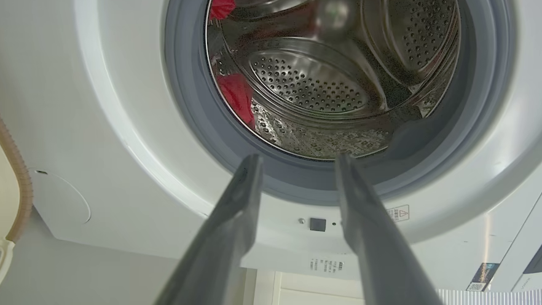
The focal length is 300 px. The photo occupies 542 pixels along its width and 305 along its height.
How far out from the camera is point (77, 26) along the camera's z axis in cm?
31.8

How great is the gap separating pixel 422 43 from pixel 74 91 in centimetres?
60.1

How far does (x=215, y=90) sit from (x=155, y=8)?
0.425 feet

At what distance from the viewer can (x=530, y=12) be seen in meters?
0.231

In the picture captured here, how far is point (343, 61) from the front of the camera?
0.677m

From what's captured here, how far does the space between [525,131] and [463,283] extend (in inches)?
9.59

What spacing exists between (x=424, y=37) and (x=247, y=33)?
384mm

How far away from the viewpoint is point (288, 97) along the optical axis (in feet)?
2.509

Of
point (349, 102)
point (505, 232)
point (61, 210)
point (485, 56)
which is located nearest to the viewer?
point (485, 56)

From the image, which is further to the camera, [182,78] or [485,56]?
[182,78]

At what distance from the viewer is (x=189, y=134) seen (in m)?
0.390

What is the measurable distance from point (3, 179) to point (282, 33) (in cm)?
53.7

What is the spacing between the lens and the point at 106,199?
46.0 centimetres

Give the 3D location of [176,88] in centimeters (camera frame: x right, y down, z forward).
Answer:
(-10.6, -7.2, 35.2)

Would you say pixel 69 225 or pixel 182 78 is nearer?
pixel 182 78

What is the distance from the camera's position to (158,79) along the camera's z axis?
35.5 centimetres

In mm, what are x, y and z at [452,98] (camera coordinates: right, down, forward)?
(195, -58, 307)

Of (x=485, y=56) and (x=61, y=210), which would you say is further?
(x=61, y=210)

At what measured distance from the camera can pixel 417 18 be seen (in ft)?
1.860

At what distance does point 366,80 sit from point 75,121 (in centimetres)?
56.2

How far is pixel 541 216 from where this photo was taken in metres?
0.323

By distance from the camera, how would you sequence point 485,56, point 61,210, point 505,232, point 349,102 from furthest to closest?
1. point 349,102
2. point 61,210
3. point 505,232
4. point 485,56

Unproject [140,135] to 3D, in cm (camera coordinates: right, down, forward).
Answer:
(-16.3, -2.1, 39.9)
